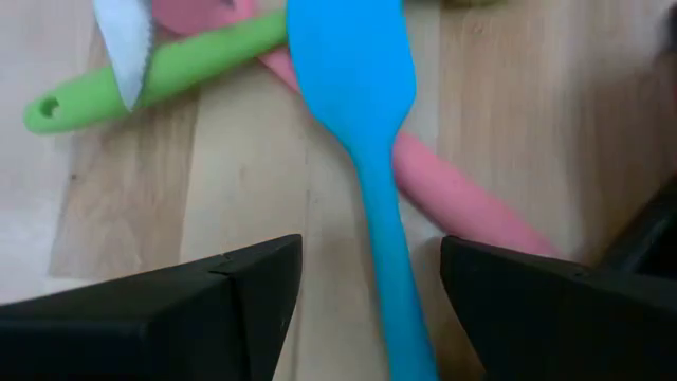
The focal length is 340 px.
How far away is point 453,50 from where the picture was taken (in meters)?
0.12

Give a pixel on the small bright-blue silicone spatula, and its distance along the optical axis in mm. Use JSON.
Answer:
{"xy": [354, 116], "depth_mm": 108}

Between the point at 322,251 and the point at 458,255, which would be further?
the point at 322,251

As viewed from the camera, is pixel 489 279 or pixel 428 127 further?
pixel 428 127

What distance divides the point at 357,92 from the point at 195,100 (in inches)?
2.39

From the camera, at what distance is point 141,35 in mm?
109

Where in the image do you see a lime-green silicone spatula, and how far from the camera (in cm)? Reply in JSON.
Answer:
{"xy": [159, 69], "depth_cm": 11.1}

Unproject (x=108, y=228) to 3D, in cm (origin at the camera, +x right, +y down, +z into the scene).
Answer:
(-8.1, 1.3, 11.9)

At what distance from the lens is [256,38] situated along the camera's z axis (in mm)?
116

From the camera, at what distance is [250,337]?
6.7 centimetres

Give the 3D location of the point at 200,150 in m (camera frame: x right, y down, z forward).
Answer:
(-0.049, -0.015, 0.122)

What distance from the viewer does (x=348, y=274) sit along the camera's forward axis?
113 millimetres

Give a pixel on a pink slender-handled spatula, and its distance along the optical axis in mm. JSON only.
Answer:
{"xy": [444, 191], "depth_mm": 108}

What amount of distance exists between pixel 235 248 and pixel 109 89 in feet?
0.21

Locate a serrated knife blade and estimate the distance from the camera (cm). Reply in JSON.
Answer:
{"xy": [121, 42], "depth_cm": 10.7}

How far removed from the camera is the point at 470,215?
10.6cm

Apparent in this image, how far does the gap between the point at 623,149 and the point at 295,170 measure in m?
0.11

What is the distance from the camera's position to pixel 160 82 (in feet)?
0.37

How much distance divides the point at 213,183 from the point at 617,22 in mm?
155

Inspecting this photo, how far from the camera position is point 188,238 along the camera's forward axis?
0.12 meters

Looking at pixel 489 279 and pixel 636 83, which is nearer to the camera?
pixel 489 279
